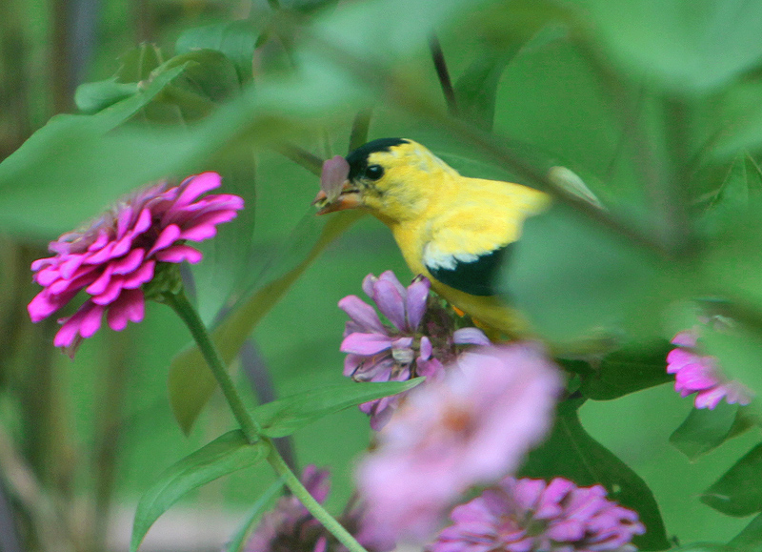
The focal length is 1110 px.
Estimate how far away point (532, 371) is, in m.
0.140
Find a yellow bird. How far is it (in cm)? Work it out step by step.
Position in the image: (437, 220)
Edges: (350, 153), (527, 323)
Apparent span = √((527 - 350)² + (323 - 153)²) = 245 px
Physical span ≈ 7.4 cm
Distance from the camera = focal length × physical span / apparent span = 1110 × 7.4 / 245 = 33.5 cm
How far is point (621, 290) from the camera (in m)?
0.150
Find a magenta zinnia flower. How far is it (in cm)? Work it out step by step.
Position in the image: (127, 255)
Edges: (33, 321), (220, 180)
Apparent span = √((220 - 33)² + (321 - 180)²) = 234 px
Physical span ≈ 5.1 cm
Distance from the camera = focal length × physical span / apparent span = 1110 × 5.1 / 234 = 24.2 cm
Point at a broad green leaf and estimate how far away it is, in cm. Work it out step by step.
Position in the image: (236, 332)
Edges: (171, 406), (352, 212)
Apparent span = √((352 - 171)² + (406 - 212)²) = 265 px
Physical span ≈ 7.2 cm
Distance from the camera = focal length × physical span / apparent span = 1110 × 7.2 / 265 = 30.2 cm
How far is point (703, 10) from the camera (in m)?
0.142
